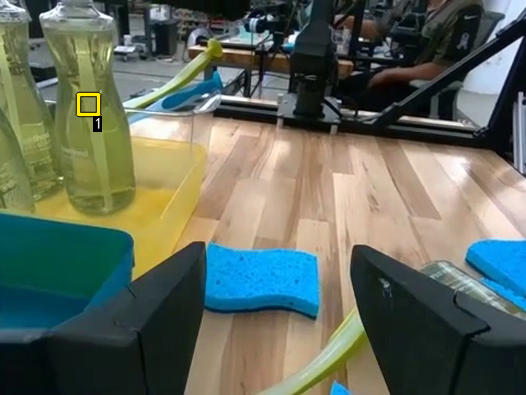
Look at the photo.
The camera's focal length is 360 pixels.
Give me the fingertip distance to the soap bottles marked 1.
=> about 336 mm
